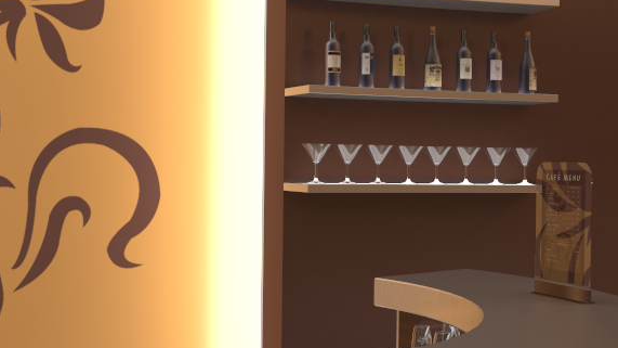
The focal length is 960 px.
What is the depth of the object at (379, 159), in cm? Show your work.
Edges: (380, 145), (379, 180)
True span ≈ 16.1 cm
Span in the image = √((380 − 379)² + (180 − 145)²) = 35 px
Depth = focal length × true span / span in the image = 960 × 16.1 / 35 = 441.6 cm
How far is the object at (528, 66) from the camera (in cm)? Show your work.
Edges: (529, 31), (524, 94)
True span ≈ 29.7 cm
Span in the image = √((529 − 524)² + (94 − 31)²) = 63 px
Depth = focal length × true span / span in the image = 960 × 29.7 / 63 = 452.6 cm
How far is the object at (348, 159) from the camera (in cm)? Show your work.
Edges: (341, 144), (349, 181)
True span ≈ 17.0 cm
Span in the image = √((349 − 341)² + (181 − 144)²) = 38 px
Depth = focal length × true span / span in the image = 960 × 17.0 / 38 = 429.5 cm
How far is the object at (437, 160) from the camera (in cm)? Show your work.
Edges: (437, 146), (436, 182)
True span ≈ 16.7 cm
Span in the image = √((437 − 436)² + (182 − 146)²) = 36 px
Depth = focal length × true span / span in the image = 960 × 16.7 / 36 = 445.3 cm
